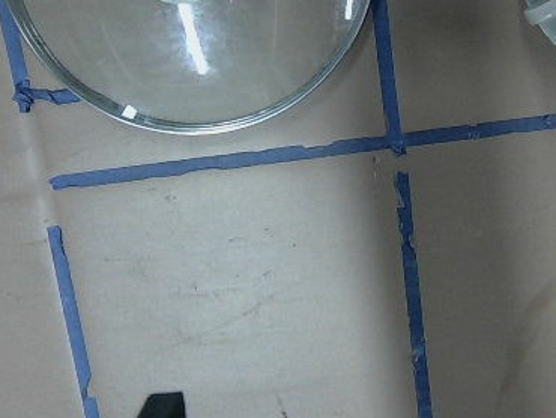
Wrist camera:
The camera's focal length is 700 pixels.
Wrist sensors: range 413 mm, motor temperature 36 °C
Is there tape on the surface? Yes, there is.
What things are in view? Round glass lid, blue tape strips, a clear object at the edge, dark gripper tip
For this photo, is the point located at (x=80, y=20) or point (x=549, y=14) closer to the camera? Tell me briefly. That would be point (x=549, y=14).
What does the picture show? A round glass lid with a metal rim sits at the top of a greyish-brown surface marked into sections with strips of blue tape.
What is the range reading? The range reading is 413 mm.
